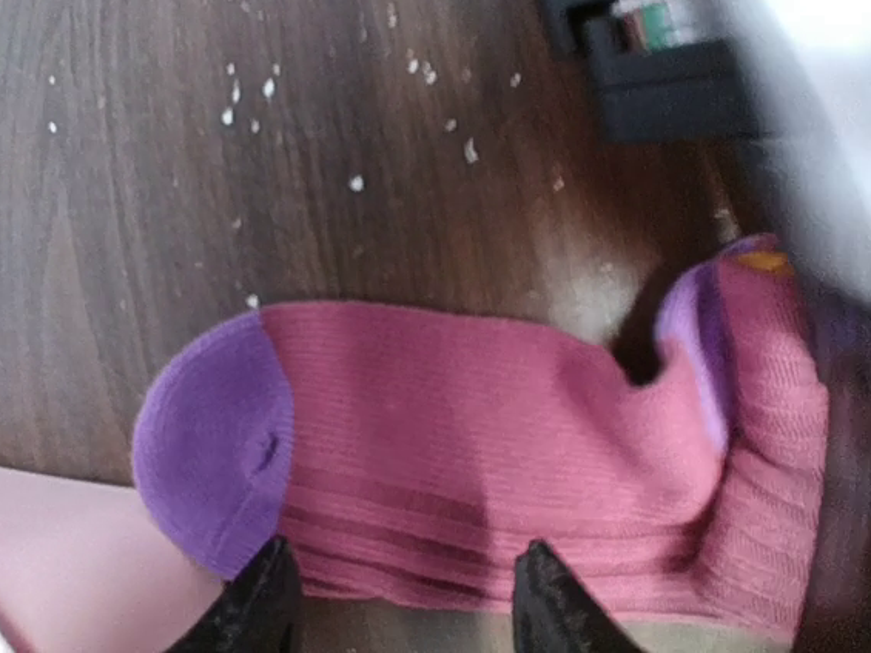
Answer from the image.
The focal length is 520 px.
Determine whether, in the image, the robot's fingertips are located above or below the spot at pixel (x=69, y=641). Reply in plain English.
The robot's fingertips appear above the spot at pixel (x=69, y=641) in the image.
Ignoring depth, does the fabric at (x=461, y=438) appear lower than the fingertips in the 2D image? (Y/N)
N.
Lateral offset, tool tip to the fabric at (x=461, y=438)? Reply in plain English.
The side offset from the fingertips to the fabric at (x=461, y=438) works out to 15 mm right.
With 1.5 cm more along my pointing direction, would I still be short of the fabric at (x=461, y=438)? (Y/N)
Y
